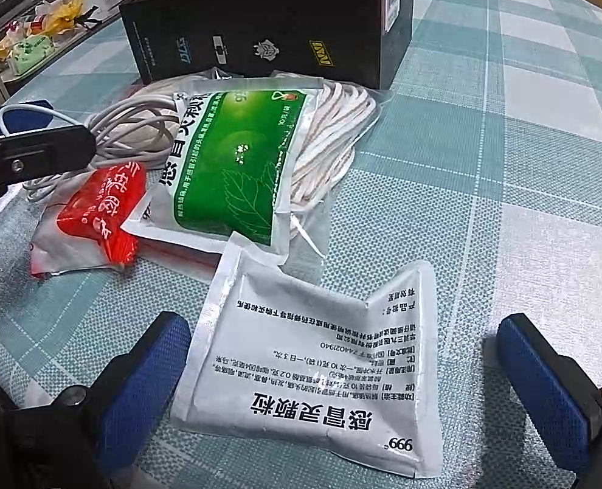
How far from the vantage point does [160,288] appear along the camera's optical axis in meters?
0.142

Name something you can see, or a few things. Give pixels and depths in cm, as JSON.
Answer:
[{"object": "checked tablecloth", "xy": [569, 156], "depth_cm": 15.8}, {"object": "white sachet", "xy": [319, 364], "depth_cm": 11.0}]

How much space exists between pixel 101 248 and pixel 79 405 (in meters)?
0.087

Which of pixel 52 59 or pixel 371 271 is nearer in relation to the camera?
pixel 371 271

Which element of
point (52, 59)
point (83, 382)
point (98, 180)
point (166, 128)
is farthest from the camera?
point (52, 59)

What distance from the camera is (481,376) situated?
0.345ft

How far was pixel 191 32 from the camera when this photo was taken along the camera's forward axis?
0.631ft

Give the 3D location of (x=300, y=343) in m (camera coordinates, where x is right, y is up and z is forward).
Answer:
(0.000, -0.030, 0.113)

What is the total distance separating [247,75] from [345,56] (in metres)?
0.063

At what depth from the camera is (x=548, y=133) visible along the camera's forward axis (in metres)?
0.171

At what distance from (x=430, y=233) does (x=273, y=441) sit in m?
0.097

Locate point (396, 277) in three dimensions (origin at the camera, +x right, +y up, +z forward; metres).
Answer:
(0.032, -0.011, 0.123)

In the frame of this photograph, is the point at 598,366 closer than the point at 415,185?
Yes

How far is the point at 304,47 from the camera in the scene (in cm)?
17.7

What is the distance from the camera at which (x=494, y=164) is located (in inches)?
6.34

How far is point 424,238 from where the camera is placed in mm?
141

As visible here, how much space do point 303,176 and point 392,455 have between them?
0.101 m

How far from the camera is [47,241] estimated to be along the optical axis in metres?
0.141
